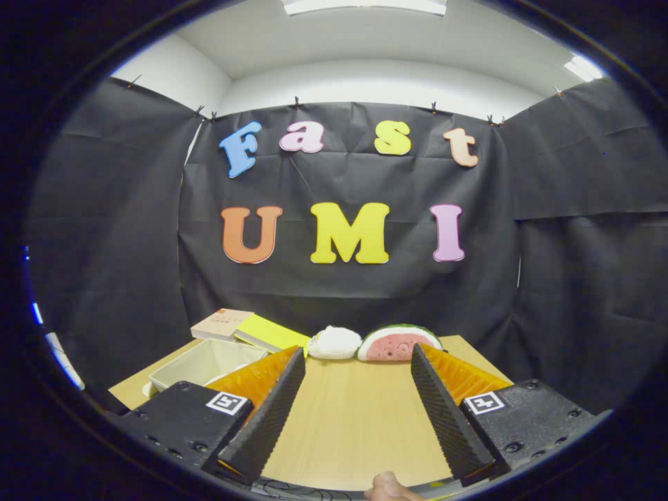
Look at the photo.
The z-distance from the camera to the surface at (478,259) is 83.3 cm.
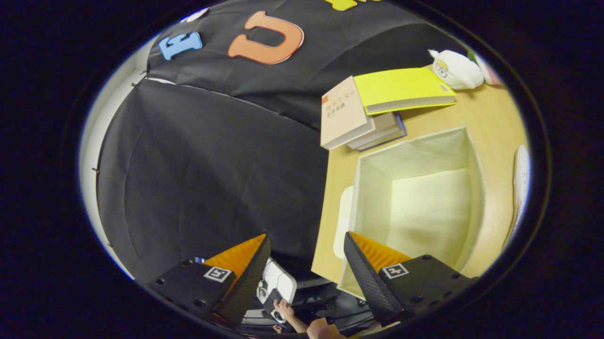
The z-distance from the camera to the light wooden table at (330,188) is 52.3 cm.
